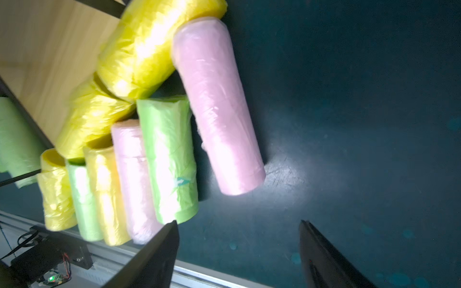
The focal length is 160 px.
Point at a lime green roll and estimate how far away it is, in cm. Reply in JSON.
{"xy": [164, 114], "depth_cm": 16.3}
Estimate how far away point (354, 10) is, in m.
0.128
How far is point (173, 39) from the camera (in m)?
0.137
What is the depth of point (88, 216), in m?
0.246
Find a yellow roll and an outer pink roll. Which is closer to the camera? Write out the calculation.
Yellow roll: at (98, 109), depth: about 17.6 cm
Outer pink roll: at (204, 58), depth: about 13.2 cm
Depths: 13.2 < 17.6
Closer to the camera: outer pink roll
